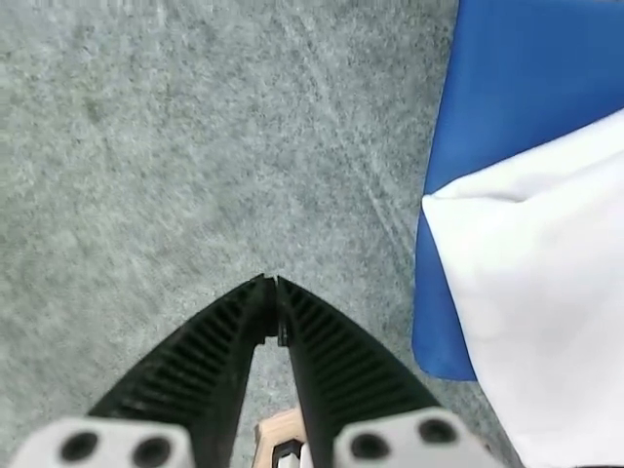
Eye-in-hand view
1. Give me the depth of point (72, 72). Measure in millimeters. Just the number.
204
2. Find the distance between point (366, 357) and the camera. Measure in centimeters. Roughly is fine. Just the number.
10
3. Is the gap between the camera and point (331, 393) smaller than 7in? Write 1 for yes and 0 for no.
1
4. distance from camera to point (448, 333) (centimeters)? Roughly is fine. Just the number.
18
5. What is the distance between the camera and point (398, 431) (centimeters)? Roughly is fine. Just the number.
8
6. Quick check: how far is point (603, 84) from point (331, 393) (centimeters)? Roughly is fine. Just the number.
15
